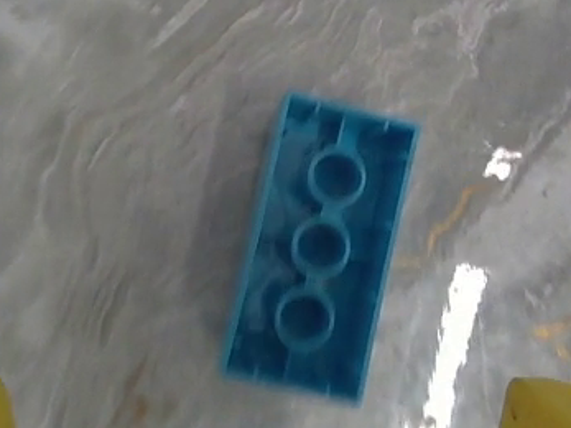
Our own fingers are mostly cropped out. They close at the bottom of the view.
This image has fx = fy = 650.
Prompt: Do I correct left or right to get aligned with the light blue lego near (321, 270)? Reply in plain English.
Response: Horizontally, the light blue lego near (321, 270) is offset from the gripper to the right.

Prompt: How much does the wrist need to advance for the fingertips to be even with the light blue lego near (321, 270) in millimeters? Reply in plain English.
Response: The axial distance from the jaws to the light blue lego near (321, 270) is 50 millimetres.

